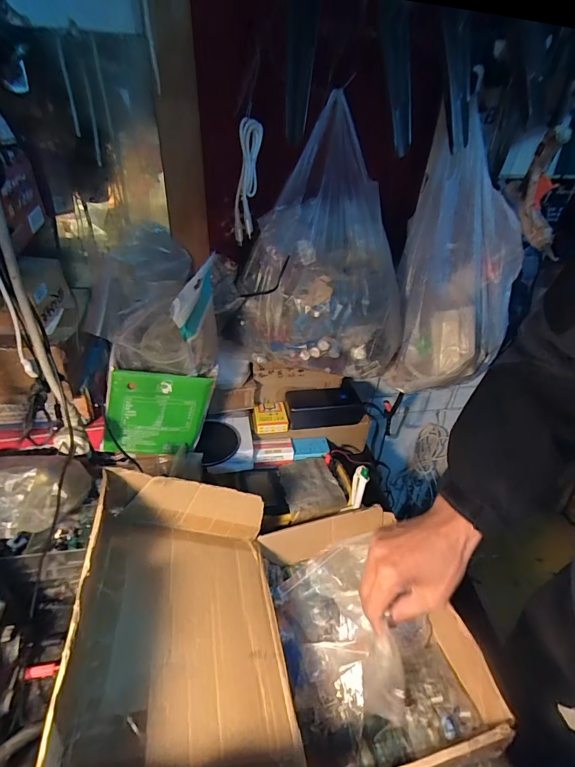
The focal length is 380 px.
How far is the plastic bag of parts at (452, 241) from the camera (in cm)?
54.6
